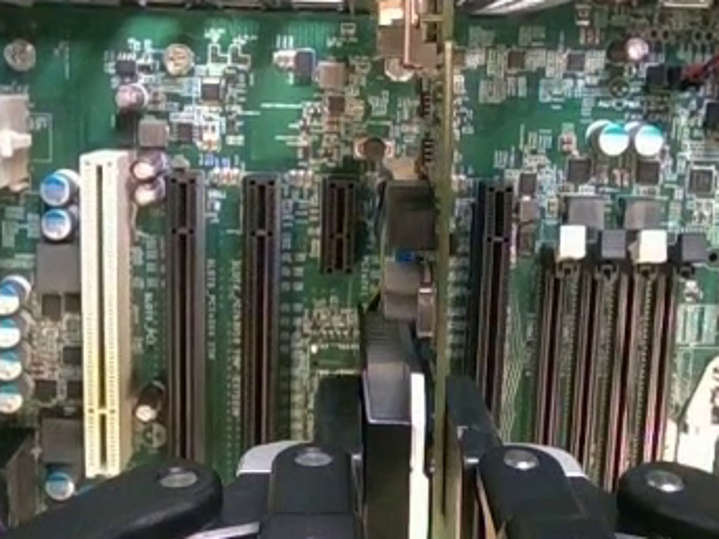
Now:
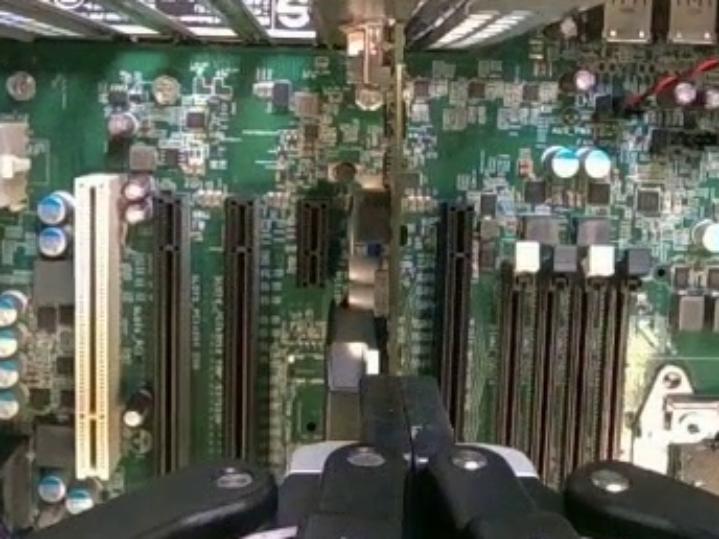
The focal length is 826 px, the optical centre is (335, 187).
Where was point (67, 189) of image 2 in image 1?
[72, 167]
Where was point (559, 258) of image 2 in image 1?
[606, 243]
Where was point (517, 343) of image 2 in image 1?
[557, 333]
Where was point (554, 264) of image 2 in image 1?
[602, 249]
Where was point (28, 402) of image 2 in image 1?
[32, 394]
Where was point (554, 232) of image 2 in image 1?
[600, 214]
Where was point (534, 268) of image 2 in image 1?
[579, 254]
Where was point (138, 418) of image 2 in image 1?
[151, 412]
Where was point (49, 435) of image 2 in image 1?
[55, 429]
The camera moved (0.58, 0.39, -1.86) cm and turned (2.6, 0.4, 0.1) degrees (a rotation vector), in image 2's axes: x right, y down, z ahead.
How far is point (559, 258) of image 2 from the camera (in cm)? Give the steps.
Match in image 1: (606, 243)
Lens distortion: small
Without the rotation = (606, 243) rotated by (-2.6, -0.4, -0.1) degrees = (601, 280)
Disparity in x = 601 - 559 = 42 px
Pixels from centre = 601 - 335 = 266 px
Depth = (focal length * move right - pixels from centre * move ahead) / disparity = (826 * 0.58 - 266 * (-1.86)) / 42 = (479.08 - (-494.76)) / 42 = 973.84 / 42 = 23.2 cm
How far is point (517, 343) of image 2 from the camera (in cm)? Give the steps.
Match in image 1: (557, 333)
Lens distortion: small
Without the rotation = (557, 333) rotated by (-2.6, -0.4, -0.1) degrees = (553, 371)
Disparity in x = 553 - 517 = 36 px
Pixels from centre = 553 - 335 = 218 px
Depth = (focal length * move right - pixels from centre * move ahead) / disparity = (826 * 0.58 - 218 * (-1.86)) / 36 = (479.08 - (-405.48)) / 36 = 884.56 / 36 = 24.6 cm
